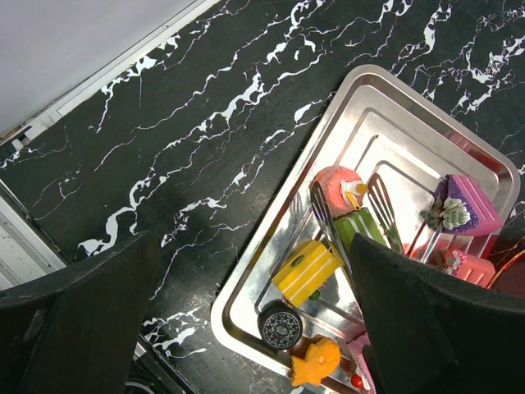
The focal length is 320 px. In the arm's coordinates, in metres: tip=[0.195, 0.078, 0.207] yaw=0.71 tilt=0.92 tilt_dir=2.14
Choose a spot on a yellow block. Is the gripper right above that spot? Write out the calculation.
Yellow block: pixel (305, 271)
Going straight down, the gripper lands at: (223, 223)
Error right in the picture ≈ 0.082 m
Error up in the picture ≈ -0.048 m
Picture right, in the arm's axes = (cos(yaw), sin(yaw)) = (cos(0.71), sin(0.71)) = (0.758, 0.652)
Picture up, in the arm's axes = (-sin(yaw), cos(yaw)) = (-0.652, 0.758)
Move = error right × picture right + error up × picture up = 0.082 × (0.758, 0.652) + (-0.048) × (-0.652, 0.758) = (0.093, 0.017) m
Target = tip + move = (0.195, 0.078) + (0.093, 0.017) = (0.288, 0.095) m
Length of the move = √(0.093² + 0.017²) = 0.095 m
Lined up (within 0.02 m)? 0.095 ≥ 0.02, so no
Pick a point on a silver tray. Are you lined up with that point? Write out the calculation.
Silver tray: pixel (378, 127)
Going straight down, the gripper lands at: (223, 223)
Error right in the picture ≈ 0.177 m
Error up in the picture ≈ 0.110 m
Picture right, in the arm's axes = (cos(yaw), sin(yaw)) = (cos(0.71), sin(0.71)) = (0.758, 0.652)
Picture up, in the arm's axes = (-sin(yaw), cos(yaw)) = (-0.652, 0.758)
Move = error right × picture right + error up × picture up = 0.177 × (0.758, 0.652) + 0.110 × (-0.652, 0.758) = (0.062, 0.199) m
Target = tip + move = (0.195, 0.078) + (0.062, 0.199) = (0.257, 0.277) m
Length of the move = √(0.062² + 0.199²) = 0.208 m
Lined up (within 0.02 m)? 0.208 ≥ 0.02, so no
